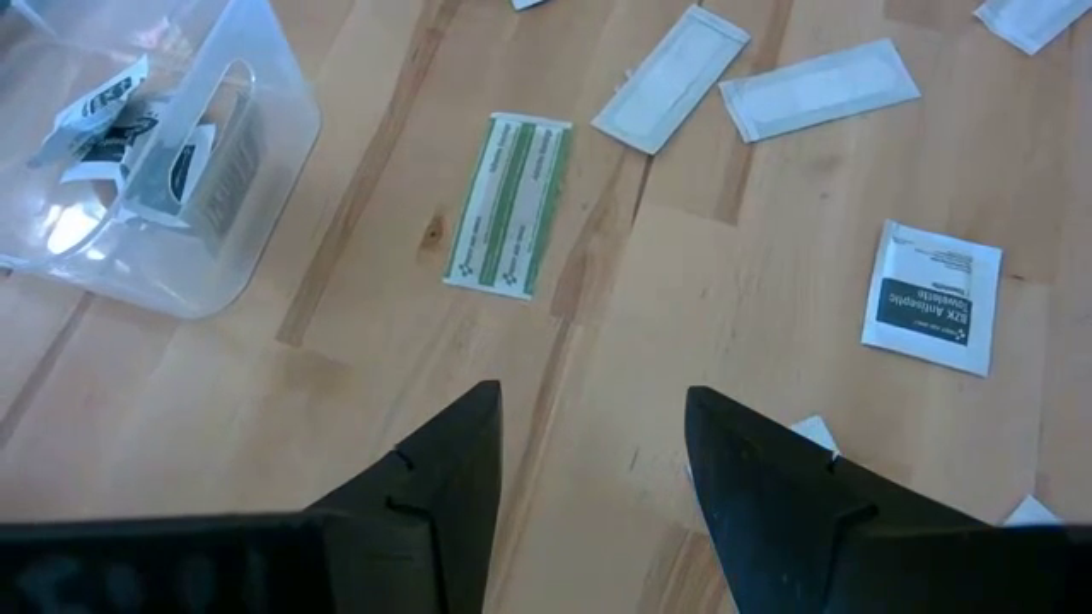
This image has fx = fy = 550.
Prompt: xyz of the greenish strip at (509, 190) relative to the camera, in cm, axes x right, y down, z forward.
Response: (-1.9, -5.5, 25.2)

